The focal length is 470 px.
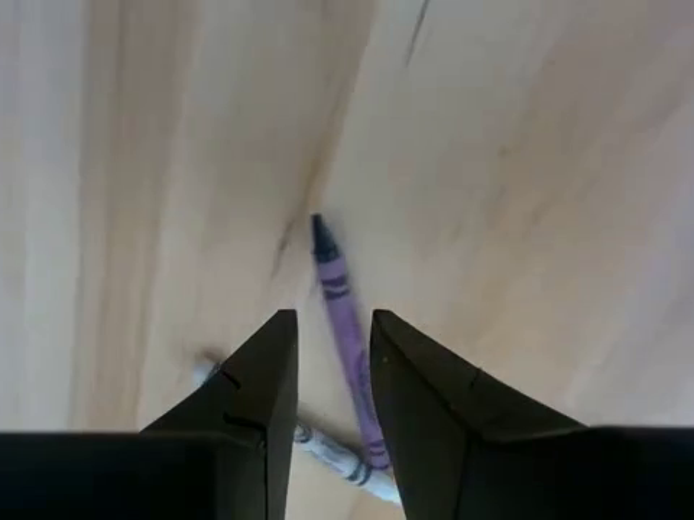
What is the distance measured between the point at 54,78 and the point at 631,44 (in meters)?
0.145

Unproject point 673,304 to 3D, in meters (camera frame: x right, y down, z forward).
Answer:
(0.093, 0.013, 0.143)

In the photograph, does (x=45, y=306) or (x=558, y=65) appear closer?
(x=558, y=65)

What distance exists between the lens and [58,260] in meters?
0.138

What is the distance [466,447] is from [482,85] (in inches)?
3.54

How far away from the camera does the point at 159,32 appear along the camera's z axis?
0.374ft

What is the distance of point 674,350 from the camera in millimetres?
149

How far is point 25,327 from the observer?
0.486 ft

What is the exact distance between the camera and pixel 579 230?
135mm

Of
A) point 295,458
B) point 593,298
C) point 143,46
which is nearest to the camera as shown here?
point 143,46

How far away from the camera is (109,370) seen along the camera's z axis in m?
0.155

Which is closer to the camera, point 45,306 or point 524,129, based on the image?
point 524,129

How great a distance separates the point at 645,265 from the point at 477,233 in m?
0.048

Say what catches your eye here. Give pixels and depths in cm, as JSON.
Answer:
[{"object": "grey-white crayon", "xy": [324, 452], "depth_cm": 16.6}, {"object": "purple crayon", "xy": [337, 302], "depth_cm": 14.1}]

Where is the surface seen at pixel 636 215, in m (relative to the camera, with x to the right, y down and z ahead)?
(0.077, -0.012, 0.133)

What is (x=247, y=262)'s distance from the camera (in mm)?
139

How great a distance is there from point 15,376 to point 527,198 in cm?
17.9

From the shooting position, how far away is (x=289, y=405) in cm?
8.2
